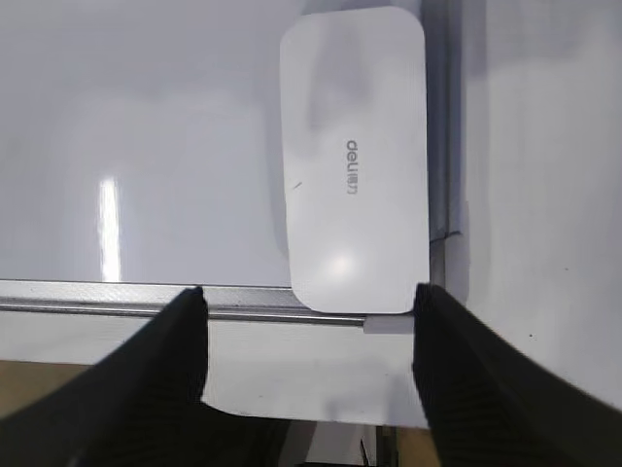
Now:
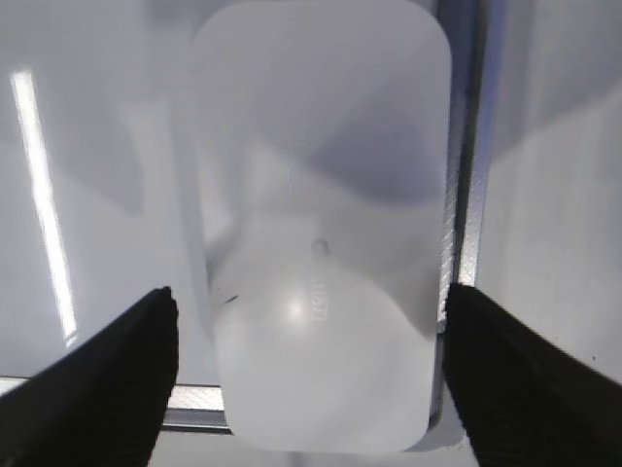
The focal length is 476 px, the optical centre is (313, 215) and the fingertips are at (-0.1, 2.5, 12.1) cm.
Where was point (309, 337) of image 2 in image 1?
[346, 206]
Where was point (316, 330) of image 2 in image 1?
[350, 201]
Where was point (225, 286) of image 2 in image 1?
[294, 176]
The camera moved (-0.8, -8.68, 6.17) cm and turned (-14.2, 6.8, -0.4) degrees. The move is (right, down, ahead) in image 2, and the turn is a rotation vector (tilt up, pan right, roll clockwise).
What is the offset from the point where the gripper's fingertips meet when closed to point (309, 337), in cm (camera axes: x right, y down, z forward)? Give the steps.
In image 1: (346, 206)
Lens distortion: small
With the camera's turn undone = (346, 206) rotated by (14.2, -6.8, 0.4) degrees = (290, 85)
Parallax in y = 85 - 337 = -252 px
Pixels from centre = 85 - 215 = -130 px
Depth = (focal length * move down - pixels from centre * move ahead) / parallax = (476 * (-8.68) - (-130) * 6.17) / (-252) = (-4131.68 - (-802.1)) / (-252) = -3329.58 / (-252) = 13.2 cm
Right of the camera = (x - centre x) * depth / focal length = (309 - 313) * 13.2 / 476 = -0.1 cm
Down from the camera = (y - centre y) * depth / focal length = (337 - 215) * 13.2 / 476 = 3.4 cm
From the fingertips = (right, down, depth) - fingertips = (-0.1, 3.4, 13.2) - (-0.1, 2.5, 12.1) = (0.0, 0.9, 1.1) cm
Is that point where the fingertips would close? maybe
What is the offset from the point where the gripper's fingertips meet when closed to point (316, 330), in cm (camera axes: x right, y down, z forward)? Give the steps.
In image 1: (350, 201)
Lens distortion: small
With the camera's turn undone = (350, 201) rotated by (14.2, -6.8, 0.4) degrees = (294, 80)
Parallax in y = 80 - 330 = -250 px
Pixels from centre = 80 - 215 = -135 px
Depth = (focal length * move down - pixels from centre * move ahead) / parallax = (476 * (-8.68) - (-135) * 6.17) / (-250) = (-4131.68 - (-832.95)) / (-250) = -3298.73 / (-250) = 13.2 cm
Right of the camera = (x - centre x) * depth / focal length = (316 - 313) * 13.2 / 476 = 0.1 cm
Down from the camera = (y - centre y) * depth / focal length = (330 - 215) * 13.2 / 476 = 3.2 cm
From the fingertips = (right, down, depth) - fingertips = (0.1, 3.2, 13.2) - (-0.1, 2.5, 12.1) = (0.2, 0.7, 1.1) cm
Is that point where the fingertips would close? maybe
